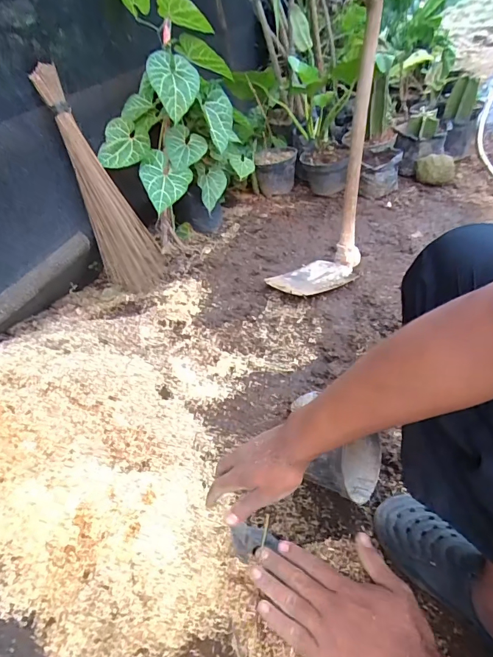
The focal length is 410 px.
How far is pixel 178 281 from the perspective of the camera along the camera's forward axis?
1.228 metres

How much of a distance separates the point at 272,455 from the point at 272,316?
24.69 inches

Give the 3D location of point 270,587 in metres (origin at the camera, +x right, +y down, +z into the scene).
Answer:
(0.025, 0.269, 0.417)

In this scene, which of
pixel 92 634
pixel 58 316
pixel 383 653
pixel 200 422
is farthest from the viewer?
pixel 58 316

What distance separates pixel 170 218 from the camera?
4.280 feet

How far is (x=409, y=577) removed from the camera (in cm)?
54.8

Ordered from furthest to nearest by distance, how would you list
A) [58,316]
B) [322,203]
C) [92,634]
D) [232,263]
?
[322,203] → [232,263] → [58,316] → [92,634]

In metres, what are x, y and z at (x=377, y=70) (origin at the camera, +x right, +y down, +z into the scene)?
(0.437, -0.858, 1.369)

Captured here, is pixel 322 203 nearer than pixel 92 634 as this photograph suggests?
No

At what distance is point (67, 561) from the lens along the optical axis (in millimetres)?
612

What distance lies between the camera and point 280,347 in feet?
3.240

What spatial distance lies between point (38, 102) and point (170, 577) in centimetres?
104.0

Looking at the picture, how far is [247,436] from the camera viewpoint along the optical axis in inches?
30.89

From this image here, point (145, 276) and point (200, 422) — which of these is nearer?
point (200, 422)

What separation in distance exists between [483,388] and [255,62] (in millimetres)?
2389

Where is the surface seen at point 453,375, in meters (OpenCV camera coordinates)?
(0.159, 0.036, 0.311)

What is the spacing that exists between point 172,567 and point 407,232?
1.179m

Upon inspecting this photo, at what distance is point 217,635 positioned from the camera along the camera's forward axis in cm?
54.6

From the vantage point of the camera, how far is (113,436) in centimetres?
73.3

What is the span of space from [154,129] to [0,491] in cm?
102.9

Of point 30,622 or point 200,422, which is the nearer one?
point 30,622

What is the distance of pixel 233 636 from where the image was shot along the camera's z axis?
0.541 m

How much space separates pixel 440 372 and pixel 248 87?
163.4cm
